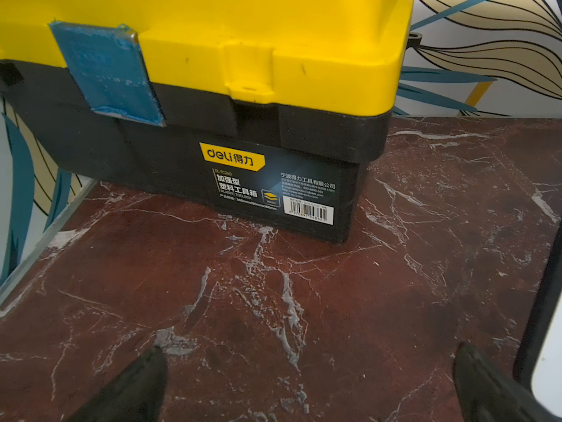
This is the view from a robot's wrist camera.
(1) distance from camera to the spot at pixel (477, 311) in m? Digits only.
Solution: 0.205
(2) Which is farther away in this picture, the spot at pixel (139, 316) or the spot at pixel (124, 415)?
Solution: spot at pixel (139, 316)
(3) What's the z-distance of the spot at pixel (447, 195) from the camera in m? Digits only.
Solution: 0.281
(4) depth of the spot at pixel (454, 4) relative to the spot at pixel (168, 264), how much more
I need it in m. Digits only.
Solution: 0.065
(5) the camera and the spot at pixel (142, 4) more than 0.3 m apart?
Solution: No.
